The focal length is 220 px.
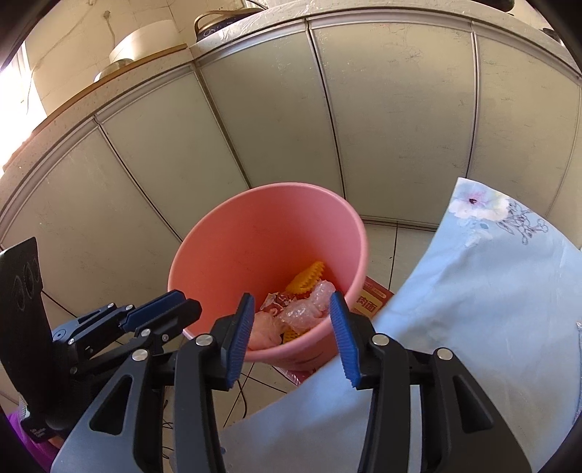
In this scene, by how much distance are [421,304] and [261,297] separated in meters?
0.307

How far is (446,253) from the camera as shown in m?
0.173

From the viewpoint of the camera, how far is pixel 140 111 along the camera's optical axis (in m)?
0.402

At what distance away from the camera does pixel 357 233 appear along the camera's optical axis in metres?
0.212

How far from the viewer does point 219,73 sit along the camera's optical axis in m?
0.513

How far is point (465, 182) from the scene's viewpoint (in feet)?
0.696

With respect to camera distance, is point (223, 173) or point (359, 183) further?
point (223, 173)

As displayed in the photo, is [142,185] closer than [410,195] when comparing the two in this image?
Yes

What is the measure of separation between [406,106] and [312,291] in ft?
1.593

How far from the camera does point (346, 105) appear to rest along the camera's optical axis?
49.2 cm

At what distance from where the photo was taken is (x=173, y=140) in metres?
0.522

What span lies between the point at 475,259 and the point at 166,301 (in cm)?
26.6

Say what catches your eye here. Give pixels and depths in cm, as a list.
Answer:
- red printed packet (370, 302): 39.4 cm

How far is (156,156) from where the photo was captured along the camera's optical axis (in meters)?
0.485

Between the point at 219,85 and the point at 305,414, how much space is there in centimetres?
77.4

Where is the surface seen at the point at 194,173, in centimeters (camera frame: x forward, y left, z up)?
(61.6, 29.7, 20.3)

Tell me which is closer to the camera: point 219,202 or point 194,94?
point 194,94

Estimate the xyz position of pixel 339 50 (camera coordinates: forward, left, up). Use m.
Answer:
(0.375, -0.112, 0.446)
